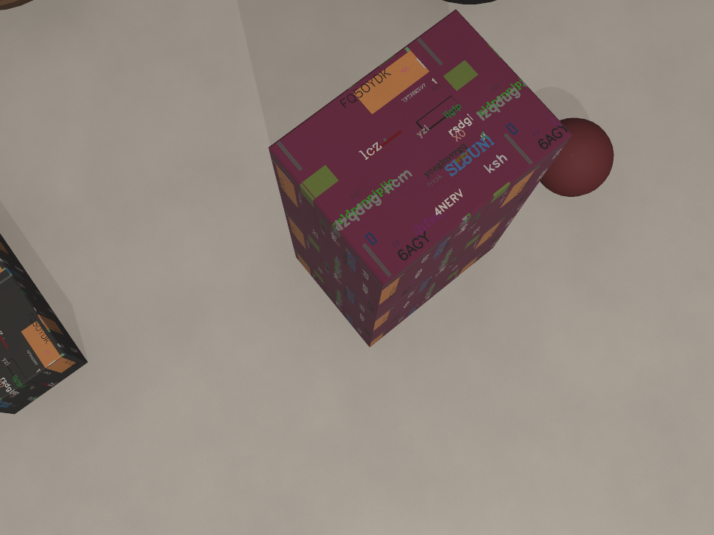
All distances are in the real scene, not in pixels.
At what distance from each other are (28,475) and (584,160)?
0.33 metres

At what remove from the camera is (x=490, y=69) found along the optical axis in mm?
291

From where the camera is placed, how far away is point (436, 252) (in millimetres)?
297

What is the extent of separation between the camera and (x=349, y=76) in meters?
0.47

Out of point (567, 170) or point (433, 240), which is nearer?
point (433, 240)

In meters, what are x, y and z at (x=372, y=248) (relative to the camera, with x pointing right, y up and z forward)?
(0.005, 0.007, 0.275)

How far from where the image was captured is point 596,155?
413mm

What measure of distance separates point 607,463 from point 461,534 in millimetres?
85

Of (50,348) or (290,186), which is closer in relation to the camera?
(290,186)

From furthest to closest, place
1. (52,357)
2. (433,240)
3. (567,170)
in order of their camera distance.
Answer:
(567,170)
(52,357)
(433,240)

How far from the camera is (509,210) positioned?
1.138 feet

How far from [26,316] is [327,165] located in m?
0.20

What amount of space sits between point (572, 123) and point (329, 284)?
0.509 ft

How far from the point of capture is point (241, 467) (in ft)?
1.36

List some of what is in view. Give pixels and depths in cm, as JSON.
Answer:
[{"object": "ball", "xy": [580, 160], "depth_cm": 41.2}]

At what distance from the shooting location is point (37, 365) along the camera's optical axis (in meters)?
0.39

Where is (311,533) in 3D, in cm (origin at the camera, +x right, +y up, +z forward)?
(-2.3, -13.6, 40.7)

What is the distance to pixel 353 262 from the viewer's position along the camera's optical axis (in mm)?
293
